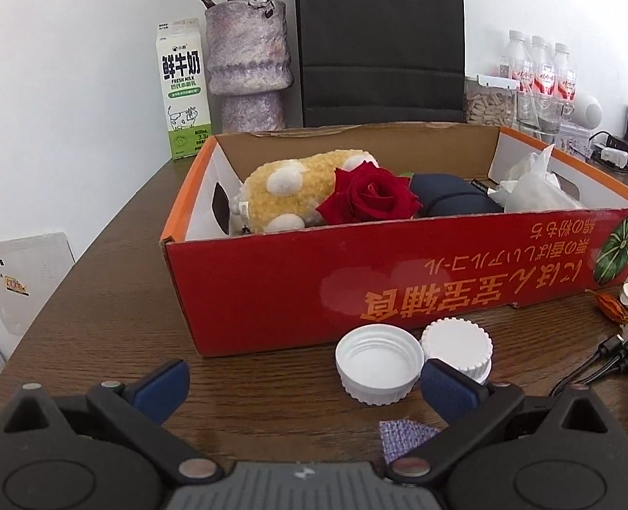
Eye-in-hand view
How far does the yellow-and-white plush toy located at [289, 194] lie from the point of view of this shot (inches)?
Answer:
Approx. 8.8 in
Quick one: the dark navy pouch located at [450, 197] nearer the lens than the upturned lid located at [379, 369]? Yes or no?
Answer:
No
Can you tell me whether the dark wooden tabletop located at [113, 316] or the red cardboard box located at [357, 287] is closer to the camera?
Answer:
The red cardboard box
camera to point [137, 159] distance pls
[inches]
Answer:
Approx. 25.6 in
